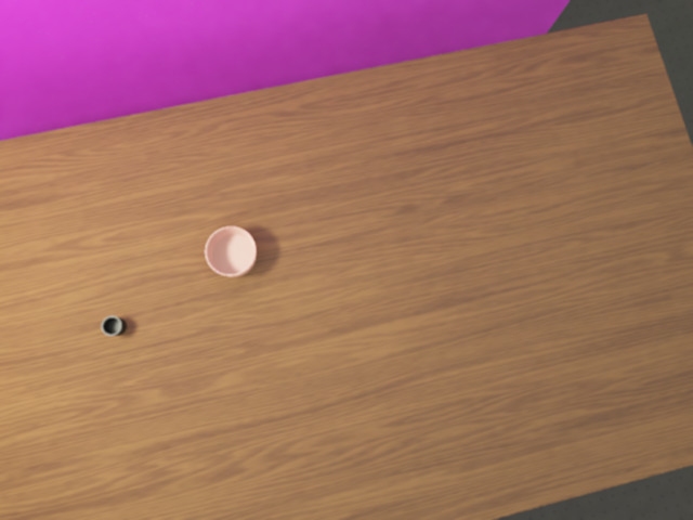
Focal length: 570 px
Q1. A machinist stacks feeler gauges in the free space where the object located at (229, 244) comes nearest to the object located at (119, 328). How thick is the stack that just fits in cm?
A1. 17.9

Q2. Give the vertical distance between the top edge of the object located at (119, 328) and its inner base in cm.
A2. 2.9

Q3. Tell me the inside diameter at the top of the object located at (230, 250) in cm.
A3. 8.5

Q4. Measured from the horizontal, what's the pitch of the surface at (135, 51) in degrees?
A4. 90

